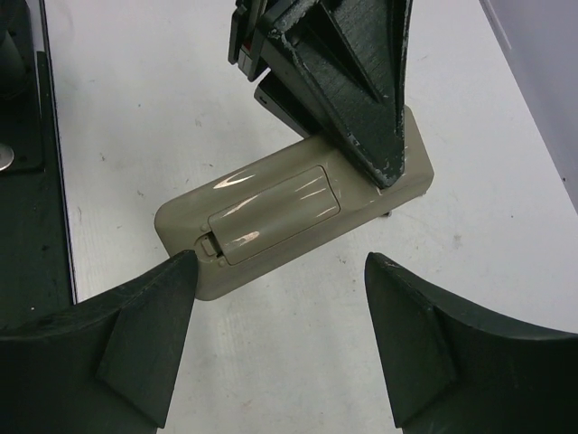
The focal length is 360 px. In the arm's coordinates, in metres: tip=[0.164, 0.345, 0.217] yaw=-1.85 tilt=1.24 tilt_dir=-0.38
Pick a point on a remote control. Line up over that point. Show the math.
Remote control: at (289, 218)
Where the gripper would land: (272, 266)
Offset right in the image ≈ 0.003 m
Offset up in the image ≈ 0.018 m
Image right, in the arm's axes = (cos(yaw), sin(yaw)) = (cos(-1.85), sin(-1.85)) = (-0.276, -0.961)
Image up, in the arm's axes = (-sin(yaw), cos(yaw)) = (0.961, -0.276)
Move = offset right * image right + offset up * image up = 0.003 * (-0.276, -0.961) + 0.018 * (0.961, -0.276) = (0.016, -0.008) m
New position = tip + move = (0.164, 0.345) + (0.016, -0.008) = (0.180, 0.337) m
Length of the move = sqrt(0.016^2 + (-0.008)^2) = 0.018 m
Lined up before moving (within 0.02 m)? 0.018 < 0.02, so yes
